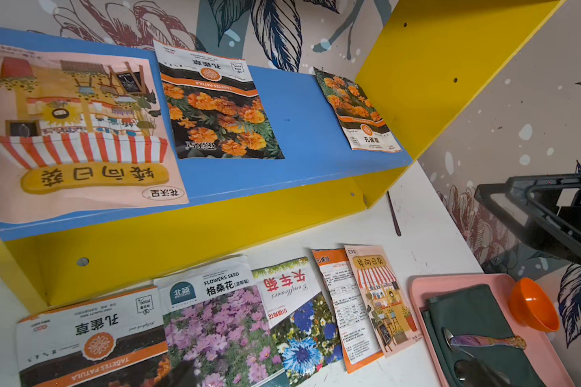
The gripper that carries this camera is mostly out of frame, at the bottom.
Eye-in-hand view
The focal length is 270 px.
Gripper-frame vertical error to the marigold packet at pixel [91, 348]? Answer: The gripper should go 13.8 centimetres down.
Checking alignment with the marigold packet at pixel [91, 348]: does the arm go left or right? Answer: Looks like left.
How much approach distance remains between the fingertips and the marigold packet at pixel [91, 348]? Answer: Around 11.9 centimetres to go.
